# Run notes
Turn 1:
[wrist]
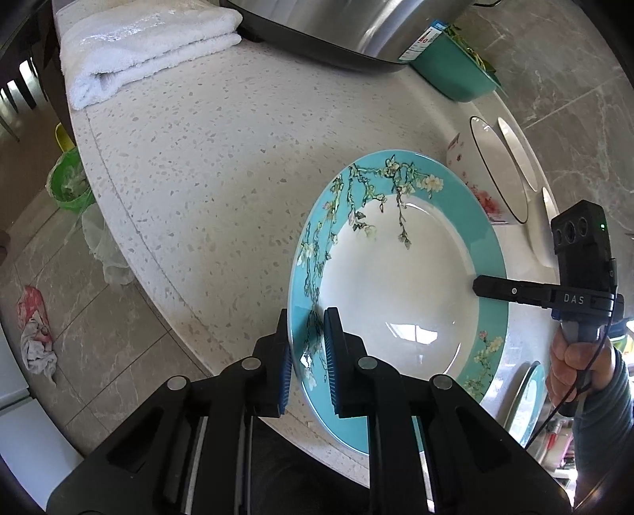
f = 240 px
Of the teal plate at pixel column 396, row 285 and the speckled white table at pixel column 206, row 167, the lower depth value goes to the speckled white table.
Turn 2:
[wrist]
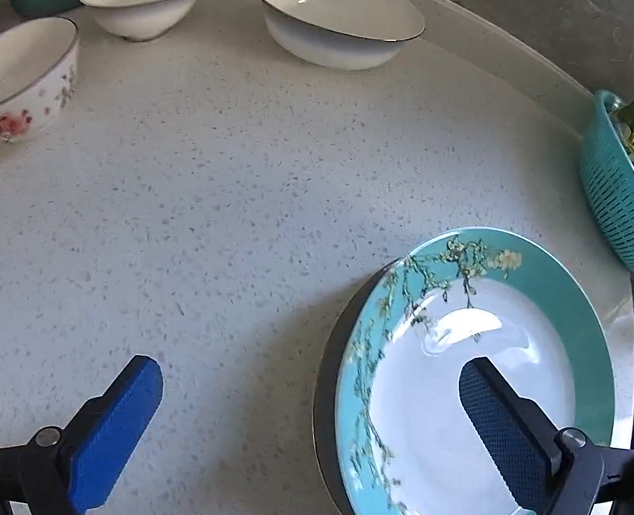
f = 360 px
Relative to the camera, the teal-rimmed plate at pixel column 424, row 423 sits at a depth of 179 mm.
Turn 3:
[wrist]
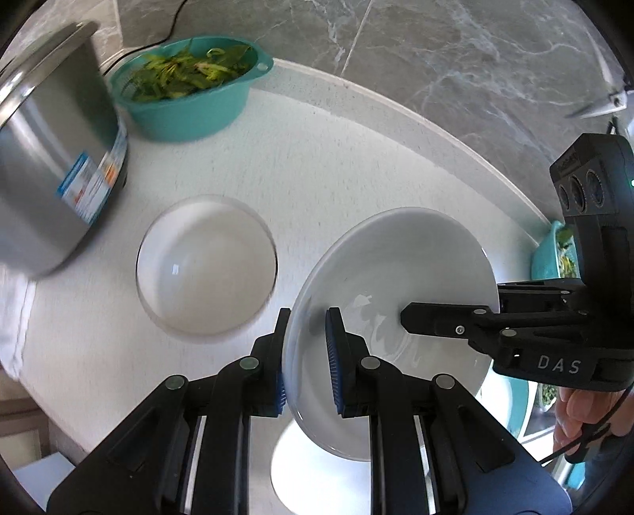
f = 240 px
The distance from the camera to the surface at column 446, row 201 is 290 mm.
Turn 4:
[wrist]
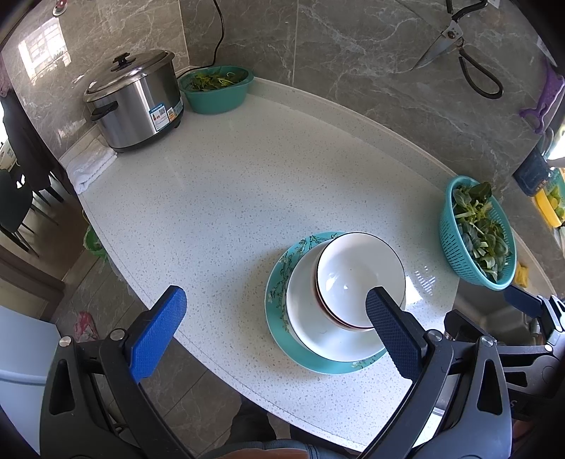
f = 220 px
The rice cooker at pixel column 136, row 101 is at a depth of 303 mm.
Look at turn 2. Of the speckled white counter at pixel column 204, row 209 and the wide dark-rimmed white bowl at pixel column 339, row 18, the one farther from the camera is the wide dark-rimmed white bowl.
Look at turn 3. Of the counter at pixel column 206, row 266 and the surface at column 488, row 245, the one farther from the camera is the surface at column 488, row 245.
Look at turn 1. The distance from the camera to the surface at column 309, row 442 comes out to 126 mm.
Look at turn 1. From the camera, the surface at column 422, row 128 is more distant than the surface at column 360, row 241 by 81 mm.
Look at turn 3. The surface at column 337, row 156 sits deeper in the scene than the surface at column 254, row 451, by 98 mm.
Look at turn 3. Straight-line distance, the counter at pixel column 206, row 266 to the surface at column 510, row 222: 482 mm.
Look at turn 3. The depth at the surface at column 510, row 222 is 340 mm.
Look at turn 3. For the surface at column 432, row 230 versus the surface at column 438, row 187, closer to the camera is the surface at column 432, row 230.
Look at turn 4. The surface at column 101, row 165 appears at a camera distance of 377 mm.
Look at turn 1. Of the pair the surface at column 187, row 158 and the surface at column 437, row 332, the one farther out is the surface at column 437, row 332.
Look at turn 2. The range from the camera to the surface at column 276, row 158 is 258 mm.
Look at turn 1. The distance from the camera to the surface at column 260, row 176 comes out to 150 mm.
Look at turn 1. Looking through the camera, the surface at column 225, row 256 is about 130 mm away.
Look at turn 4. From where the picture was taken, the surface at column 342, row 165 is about 439 mm away.
